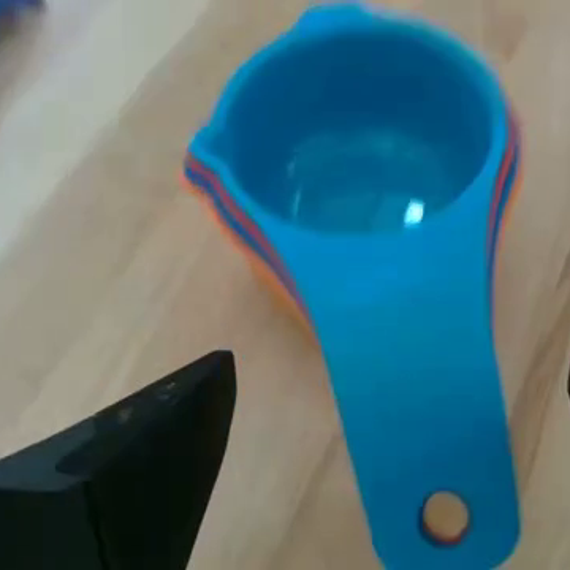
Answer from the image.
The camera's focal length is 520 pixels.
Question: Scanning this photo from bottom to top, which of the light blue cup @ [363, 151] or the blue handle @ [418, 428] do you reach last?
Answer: the light blue cup

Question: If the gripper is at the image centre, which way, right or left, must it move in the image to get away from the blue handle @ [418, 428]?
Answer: left

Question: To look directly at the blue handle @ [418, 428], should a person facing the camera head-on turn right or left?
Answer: left

